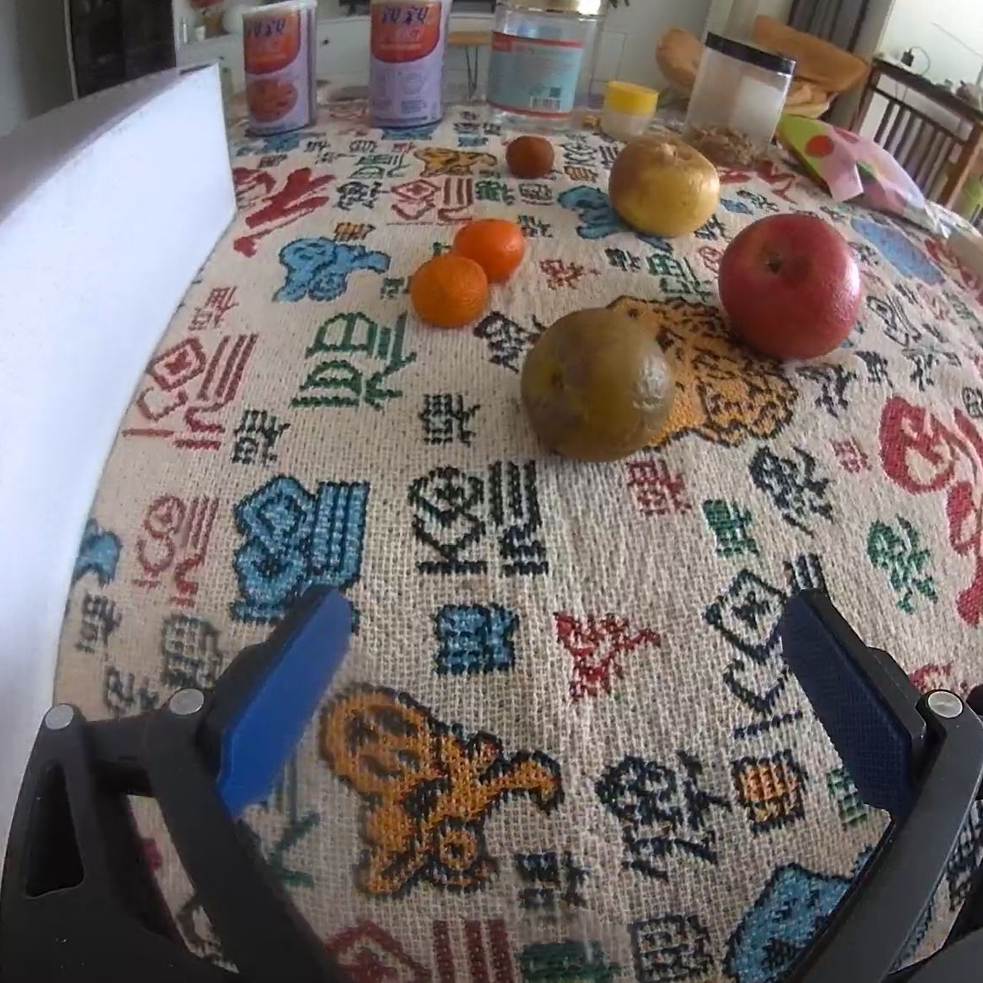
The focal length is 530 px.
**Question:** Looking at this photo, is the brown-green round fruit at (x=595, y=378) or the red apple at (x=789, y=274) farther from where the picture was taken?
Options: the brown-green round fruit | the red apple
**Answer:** the red apple

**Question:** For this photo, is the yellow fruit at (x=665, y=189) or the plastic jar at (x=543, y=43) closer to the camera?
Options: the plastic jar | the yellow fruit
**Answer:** the yellow fruit

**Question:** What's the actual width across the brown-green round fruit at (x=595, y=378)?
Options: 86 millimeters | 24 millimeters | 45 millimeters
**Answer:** 45 millimeters

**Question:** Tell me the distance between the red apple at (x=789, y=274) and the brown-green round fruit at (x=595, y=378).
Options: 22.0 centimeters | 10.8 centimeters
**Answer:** 10.8 centimeters

